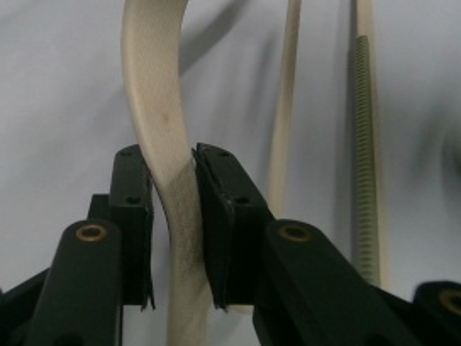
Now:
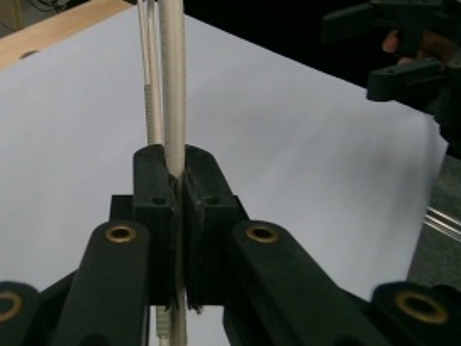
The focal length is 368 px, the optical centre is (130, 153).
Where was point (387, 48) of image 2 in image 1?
out of view
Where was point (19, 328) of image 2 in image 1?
on the gripper
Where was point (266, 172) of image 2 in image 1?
[402, 80]
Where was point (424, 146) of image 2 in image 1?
out of view
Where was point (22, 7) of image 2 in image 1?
out of view
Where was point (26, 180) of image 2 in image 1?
out of view
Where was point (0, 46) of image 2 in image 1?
out of view
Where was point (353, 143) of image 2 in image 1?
out of view
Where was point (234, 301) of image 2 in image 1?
on the gripper
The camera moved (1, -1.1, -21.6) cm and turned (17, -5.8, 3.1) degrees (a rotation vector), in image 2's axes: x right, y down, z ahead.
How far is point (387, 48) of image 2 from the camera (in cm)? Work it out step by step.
Same point in image 1: out of view, so can't triangulate
Estimated depth ≈ 31.2 cm
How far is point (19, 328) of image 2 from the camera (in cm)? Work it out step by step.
Same point in image 1: it moves with the camera, so can't triangulate
Estimated depth ≈ 5.3 cm
